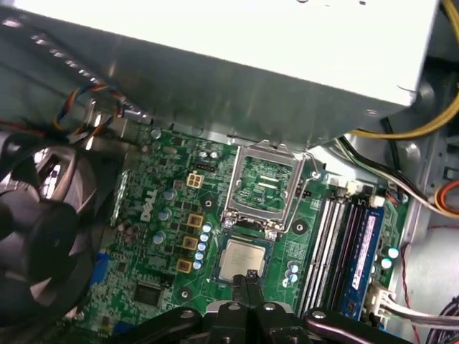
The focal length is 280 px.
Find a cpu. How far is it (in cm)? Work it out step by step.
Location: (242, 259)
Edges: (221, 258), (263, 268)
Span in the image = sqrt((263 - 221)^2 + (268 - 258)^2) = 43 px
Physical span: about 3.4 cm
Depth = focal length * physical span / span in the image = 280 * 3.4 / 43 = 22.1 cm
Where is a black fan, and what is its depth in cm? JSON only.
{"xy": [36, 236], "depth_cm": 11.8}
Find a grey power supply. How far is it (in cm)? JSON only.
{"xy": [251, 43], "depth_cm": 8.8}
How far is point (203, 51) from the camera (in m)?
0.088
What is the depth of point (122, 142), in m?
0.201
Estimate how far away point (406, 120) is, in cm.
23.7
